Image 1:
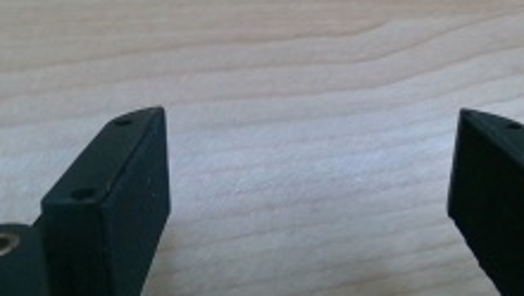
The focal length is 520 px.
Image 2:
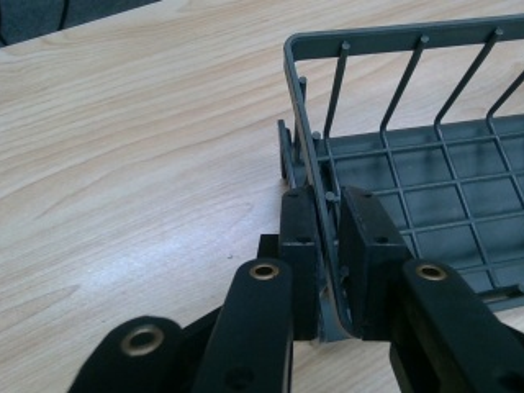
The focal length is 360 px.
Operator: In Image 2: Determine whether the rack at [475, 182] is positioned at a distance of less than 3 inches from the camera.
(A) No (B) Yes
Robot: A
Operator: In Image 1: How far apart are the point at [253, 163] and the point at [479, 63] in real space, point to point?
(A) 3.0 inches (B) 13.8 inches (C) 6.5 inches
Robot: A
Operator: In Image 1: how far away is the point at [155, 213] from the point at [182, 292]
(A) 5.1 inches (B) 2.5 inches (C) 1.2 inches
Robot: C
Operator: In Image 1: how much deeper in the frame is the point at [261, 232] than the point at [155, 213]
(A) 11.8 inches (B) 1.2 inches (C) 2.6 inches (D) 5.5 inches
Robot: B
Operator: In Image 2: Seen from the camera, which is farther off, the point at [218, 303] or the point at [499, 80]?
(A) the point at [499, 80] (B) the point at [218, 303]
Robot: A
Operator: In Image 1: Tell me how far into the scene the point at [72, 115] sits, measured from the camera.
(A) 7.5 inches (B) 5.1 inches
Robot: B
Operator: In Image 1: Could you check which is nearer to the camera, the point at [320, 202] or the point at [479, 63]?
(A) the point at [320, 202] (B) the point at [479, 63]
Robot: A
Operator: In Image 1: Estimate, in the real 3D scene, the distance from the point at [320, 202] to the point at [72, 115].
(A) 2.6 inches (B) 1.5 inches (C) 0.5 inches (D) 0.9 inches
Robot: A
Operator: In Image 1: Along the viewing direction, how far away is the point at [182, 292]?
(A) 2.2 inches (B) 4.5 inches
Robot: B
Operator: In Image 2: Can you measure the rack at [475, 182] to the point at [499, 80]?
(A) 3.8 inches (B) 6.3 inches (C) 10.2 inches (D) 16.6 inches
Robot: A
